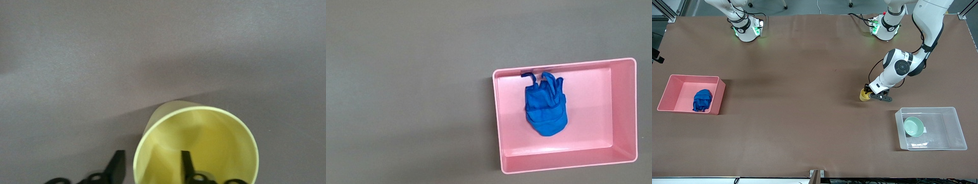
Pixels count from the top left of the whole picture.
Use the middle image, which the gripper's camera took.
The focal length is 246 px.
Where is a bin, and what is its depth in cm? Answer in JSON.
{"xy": [564, 161], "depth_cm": 60.3}
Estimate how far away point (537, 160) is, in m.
0.628
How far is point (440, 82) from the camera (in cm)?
63.8
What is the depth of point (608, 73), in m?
0.636
